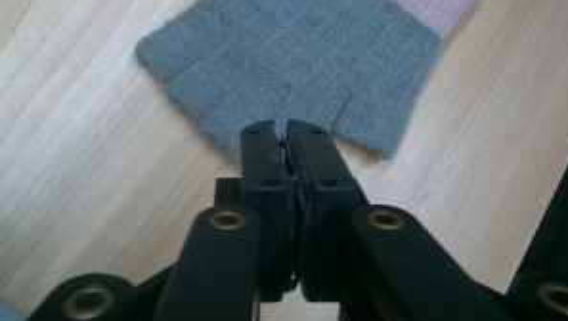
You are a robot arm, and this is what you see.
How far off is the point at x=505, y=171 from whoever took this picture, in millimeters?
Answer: 204 mm, roughly.
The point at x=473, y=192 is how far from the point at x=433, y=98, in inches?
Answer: I get 1.9 in.
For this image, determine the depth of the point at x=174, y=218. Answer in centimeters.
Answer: The point at x=174, y=218 sits about 16.7 cm away.
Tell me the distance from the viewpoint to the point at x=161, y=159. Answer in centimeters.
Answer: Somewhere near 17.1 cm.
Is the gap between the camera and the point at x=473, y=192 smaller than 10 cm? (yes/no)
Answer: No.
